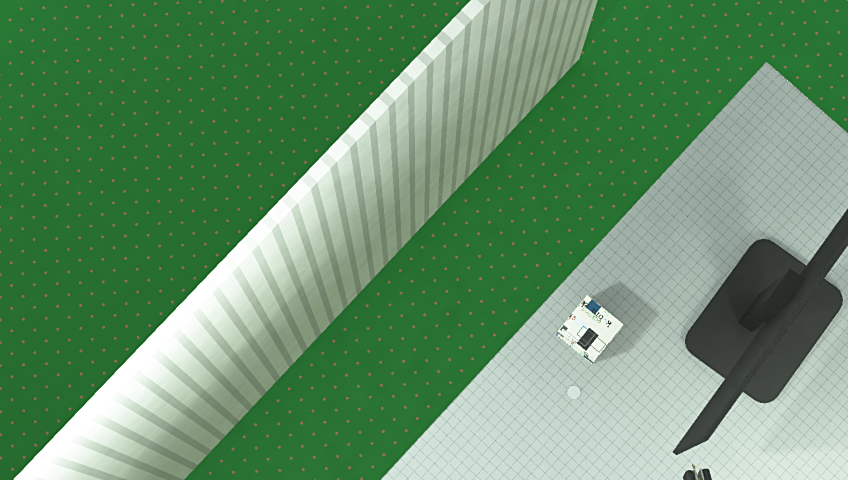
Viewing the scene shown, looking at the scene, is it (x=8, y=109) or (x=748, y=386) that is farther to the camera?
(x=8, y=109)

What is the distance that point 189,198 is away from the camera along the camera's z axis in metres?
4.037

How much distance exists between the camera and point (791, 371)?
123.12 inches

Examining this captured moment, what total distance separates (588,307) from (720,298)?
0.219 m

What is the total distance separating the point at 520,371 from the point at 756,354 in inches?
18.79

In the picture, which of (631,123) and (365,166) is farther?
(631,123)

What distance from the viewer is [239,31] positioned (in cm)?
409.4

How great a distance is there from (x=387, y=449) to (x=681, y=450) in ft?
3.734

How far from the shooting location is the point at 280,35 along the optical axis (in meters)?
4.093

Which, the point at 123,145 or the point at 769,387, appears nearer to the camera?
the point at 769,387

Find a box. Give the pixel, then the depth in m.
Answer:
(589,329), 3.081 m

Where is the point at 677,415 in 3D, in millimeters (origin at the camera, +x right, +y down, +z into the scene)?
(392, 272, 3125)

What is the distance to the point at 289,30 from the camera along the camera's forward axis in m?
4.095

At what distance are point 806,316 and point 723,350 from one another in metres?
0.141

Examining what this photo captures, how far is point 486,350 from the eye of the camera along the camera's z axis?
3.988 meters

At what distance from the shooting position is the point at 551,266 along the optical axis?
401.6cm

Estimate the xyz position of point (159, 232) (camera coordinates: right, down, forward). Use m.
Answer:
(-0.527, -0.015, 4.025)

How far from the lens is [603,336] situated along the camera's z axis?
3080 mm
